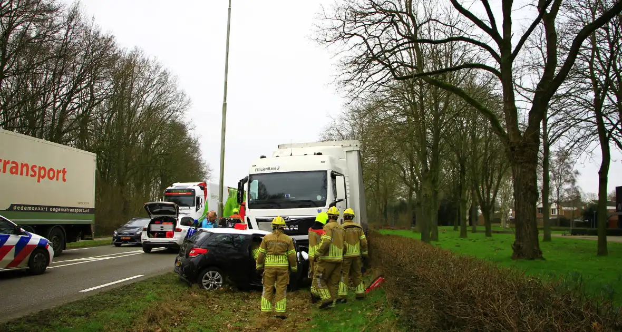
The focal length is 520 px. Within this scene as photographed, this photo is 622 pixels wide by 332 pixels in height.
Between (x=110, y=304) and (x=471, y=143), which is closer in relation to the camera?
(x=110, y=304)

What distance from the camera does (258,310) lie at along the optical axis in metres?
9.48

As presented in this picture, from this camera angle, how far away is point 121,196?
1484 inches

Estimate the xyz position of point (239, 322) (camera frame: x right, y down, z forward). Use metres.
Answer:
(-1.17, 2.57, 8.45)

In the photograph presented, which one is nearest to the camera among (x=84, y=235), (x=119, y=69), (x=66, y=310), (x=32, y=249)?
(x=66, y=310)

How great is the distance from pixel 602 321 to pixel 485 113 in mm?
12851

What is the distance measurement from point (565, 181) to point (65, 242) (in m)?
63.0

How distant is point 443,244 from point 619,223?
39.8 meters

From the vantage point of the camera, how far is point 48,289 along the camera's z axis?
1073cm

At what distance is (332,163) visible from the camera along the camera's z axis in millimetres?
14789

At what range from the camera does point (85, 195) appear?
19.9 metres

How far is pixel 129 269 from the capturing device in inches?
587

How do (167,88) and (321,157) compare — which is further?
(167,88)

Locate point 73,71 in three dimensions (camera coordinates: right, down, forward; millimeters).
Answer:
(-13149, -5210, 28531)

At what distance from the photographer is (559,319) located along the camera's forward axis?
397cm

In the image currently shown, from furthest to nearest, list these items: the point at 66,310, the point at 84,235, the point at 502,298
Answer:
1. the point at 84,235
2. the point at 66,310
3. the point at 502,298

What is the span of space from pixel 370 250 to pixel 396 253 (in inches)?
232

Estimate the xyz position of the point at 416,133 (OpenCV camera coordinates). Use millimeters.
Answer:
(5593, -1724, 27406)

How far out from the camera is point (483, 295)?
4.71 metres

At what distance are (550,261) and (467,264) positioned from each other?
8.88 m

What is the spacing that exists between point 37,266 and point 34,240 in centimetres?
69

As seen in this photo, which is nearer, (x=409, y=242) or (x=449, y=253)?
(x=449, y=253)

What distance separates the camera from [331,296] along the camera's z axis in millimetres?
9555
